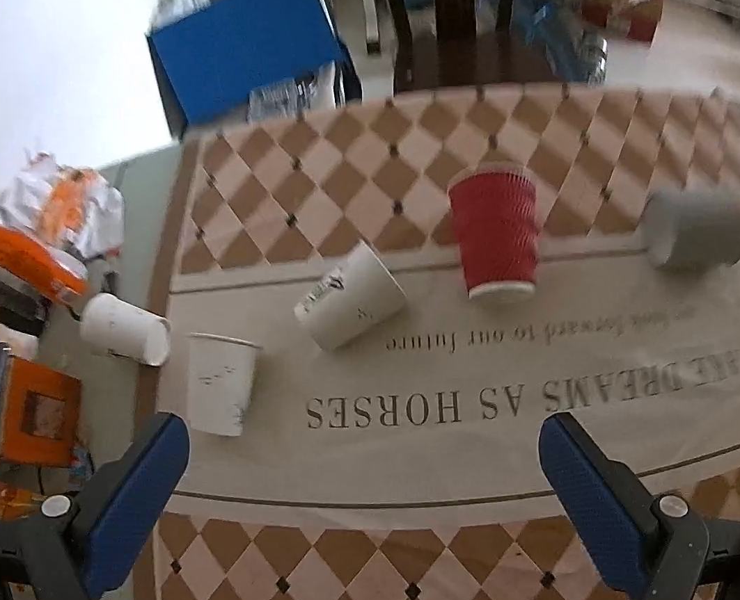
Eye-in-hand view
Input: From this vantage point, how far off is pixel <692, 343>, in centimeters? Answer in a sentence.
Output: I'd say 36.1 cm.
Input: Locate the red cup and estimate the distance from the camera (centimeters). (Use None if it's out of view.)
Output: <493, 233>, 36.7 cm
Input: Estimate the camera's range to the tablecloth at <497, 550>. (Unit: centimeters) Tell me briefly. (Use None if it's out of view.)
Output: Close to 33.0 cm.
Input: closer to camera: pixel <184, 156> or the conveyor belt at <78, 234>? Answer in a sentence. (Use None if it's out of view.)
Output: None
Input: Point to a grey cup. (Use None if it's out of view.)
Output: <695, 228>
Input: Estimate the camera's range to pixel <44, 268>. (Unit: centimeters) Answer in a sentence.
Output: Its depth is about 44.5 cm.
